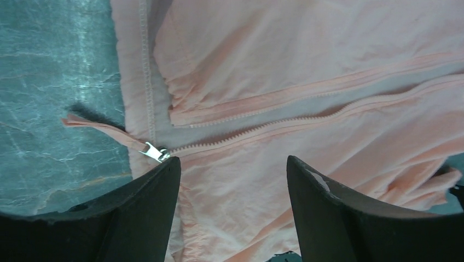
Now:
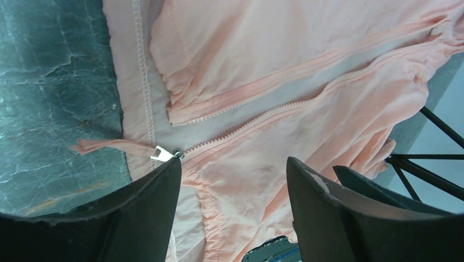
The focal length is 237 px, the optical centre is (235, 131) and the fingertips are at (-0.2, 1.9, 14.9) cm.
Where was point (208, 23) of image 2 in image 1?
[214, 34]
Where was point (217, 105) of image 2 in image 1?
[220, 113]
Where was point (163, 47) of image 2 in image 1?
[166, 54]
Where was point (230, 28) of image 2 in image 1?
[239, 39]
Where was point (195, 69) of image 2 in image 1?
[198, 76]
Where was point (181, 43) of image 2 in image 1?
[184, 51]
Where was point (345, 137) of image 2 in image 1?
[372, 165]
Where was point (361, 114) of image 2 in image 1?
[396, 143]
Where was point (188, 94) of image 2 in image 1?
[189, 99]
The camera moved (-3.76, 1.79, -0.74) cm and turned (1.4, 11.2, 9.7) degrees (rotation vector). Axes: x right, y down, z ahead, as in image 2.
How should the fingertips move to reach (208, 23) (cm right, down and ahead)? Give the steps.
In image 1: (214, 34)
Lens distortion: small
With the camera's turn undone = (214, 34) rotated by (-1.4, -11.2, -9.7) degrees = (150, 46)
Shift in x = 150 − 208 = -58 px
Pixels from centre = 150 − 235 = -85 px
Depth = (focal length × move right − pixels from centre × move ahead) ÷ shift = (237 × (-3.76) − (-85) × (-0.74)) ÷ (-58) = (-891.12 − 62.9) ÷ (-58) = -954.02 ÷ (-58) = 16.4 cm
Right of the camera = (x − centre x) × depth ÷ focal length = (208 − 235) × 16.4 ÷ 237 = -1.9 cm
Down from the camera = (y − centre y) × depth ÷ focal length = (23 − 131) × 16.4 ÷ 237 = -7.5 cm
From the fingertips = (right, down, depth) − fingertips = (-1.9, -7.5, 16.4) − (-0.2, 1.9, 14.9) = (-1.7, -9.4, 1.5) cm
Between the fingers? no
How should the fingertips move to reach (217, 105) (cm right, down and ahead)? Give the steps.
In image 1: (220, 113)
Lens distortion: small
With the camera's turn undone = (220, 113) rotated by (-1.4, -11.2, -9.7) degrees = (170, 125)
Shift in x = 170 − 217 = -47 px
Pixels from centre = 170 − 235 = -65 px
Depth = (focal length × move right − pixels from centre × move ahead) ÷ shift = (237 × (-3.76) − (-65) × (-0.74)) ÷ (-47) = (-891.12 − 48.1) ÷ (-47) = -939.22 ÷ (-47) = 20.0 cm
Right of the camera = (x − centre x) × depth ÷ focal length = (217 − 235) × 20.0 ÷ 237 = -1.5 cm
Down from the camera = (y − centre y) × depth ÷ focal length = (105 − 131) × 20.0 ÷ 237 = -2.2 cm
From the fingertips = (right, down, depth) − fingertips = (-1.5, -2.2, 20.0) − (-0.2, 1.9, 14.9) = (-1.3, -4.1, 5.1) cm
Between the fingers? no
